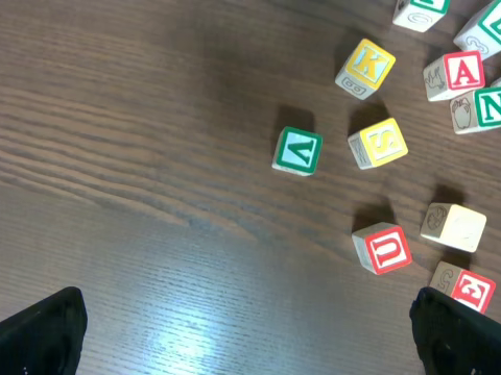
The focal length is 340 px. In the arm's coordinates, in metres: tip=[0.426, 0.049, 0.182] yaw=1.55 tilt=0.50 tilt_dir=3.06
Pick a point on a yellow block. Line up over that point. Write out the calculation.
Yellow block: at (370, 64)
Spot straight below the gripper: (236, 238)
Gap right in the picture ≈ 0.099 m
Gap up in the picture ≈ 0.138 m
Picture right, in the arm's axes = (cos(yaw), sin(yaw)) = (cos(1.55), sin(1.55)) = (0.021, 1.000)
Picture up, in the arm's axes = (-sin(yaw), cos(yaw)) = (-1.000, 0.021)
Move = gap right · picture right + gap up · picture up = 0.099 · (0.021, 1.000) + 0.138 · (-1.000, 0.021) = (-0.136, 0.102) m
Target = tip + move = (0.426, 0.049) + (-0.136, 0.102) = (0.290, 0.151) m
Distance to move = √((-0.136)² + 0.102²) = 0.170 m
Already lined up (within 0.02 m)? 0.170 ≥ 0.02, so no
